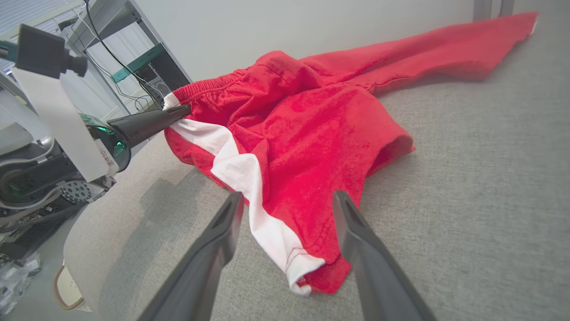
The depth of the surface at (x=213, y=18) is 69 centimeters.
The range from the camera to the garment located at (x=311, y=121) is 21 centimeters.
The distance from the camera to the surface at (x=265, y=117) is 27 centimeters.
